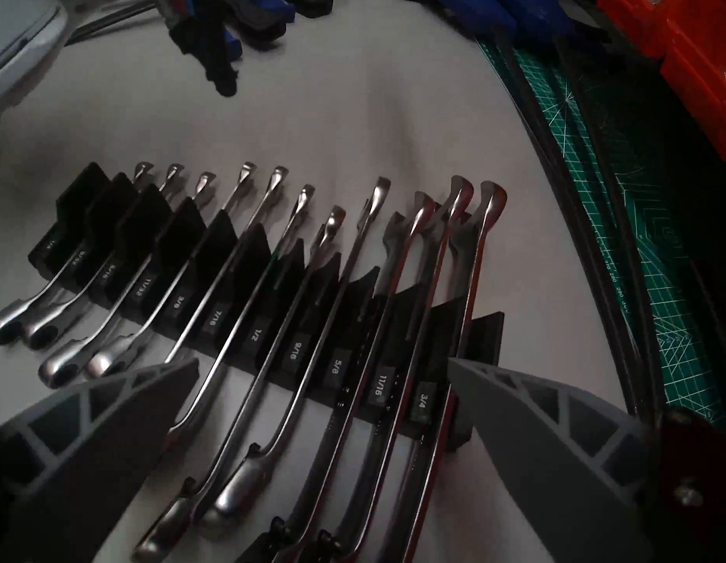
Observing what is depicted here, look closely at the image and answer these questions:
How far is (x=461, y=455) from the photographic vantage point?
169 mm

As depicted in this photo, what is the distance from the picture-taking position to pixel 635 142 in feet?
1.03

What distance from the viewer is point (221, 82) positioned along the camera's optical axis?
121 millimetres

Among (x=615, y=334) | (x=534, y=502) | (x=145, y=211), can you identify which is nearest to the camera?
(x=534, y=502)

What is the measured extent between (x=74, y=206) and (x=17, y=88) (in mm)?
59

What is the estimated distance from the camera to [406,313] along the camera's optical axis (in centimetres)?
16.7

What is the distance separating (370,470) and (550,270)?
15.8cm

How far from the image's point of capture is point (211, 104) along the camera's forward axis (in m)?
0.25

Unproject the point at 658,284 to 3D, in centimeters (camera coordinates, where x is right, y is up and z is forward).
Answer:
(19.7, -0.3, 23.8)

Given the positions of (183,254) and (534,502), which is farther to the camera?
(183,254)

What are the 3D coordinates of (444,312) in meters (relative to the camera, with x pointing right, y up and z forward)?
(0.036, -0.014, 0.168)

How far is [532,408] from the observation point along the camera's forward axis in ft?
0.25

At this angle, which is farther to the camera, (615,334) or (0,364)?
(615,334)

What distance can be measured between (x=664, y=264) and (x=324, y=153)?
24.7 cm

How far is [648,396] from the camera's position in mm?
194

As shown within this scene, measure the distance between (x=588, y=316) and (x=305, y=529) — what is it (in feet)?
0.61

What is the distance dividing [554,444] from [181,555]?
0.14 m

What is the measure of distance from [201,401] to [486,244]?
0.18 meters

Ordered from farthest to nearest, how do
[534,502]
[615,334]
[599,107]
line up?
[599,107] → [615,334] → [534,502]

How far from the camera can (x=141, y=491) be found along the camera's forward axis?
0.449 ft

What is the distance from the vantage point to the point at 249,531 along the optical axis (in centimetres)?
13.9

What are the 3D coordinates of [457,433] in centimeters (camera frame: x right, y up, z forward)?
(3.8, -6.1, 15.1)

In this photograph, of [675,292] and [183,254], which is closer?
[183,254]
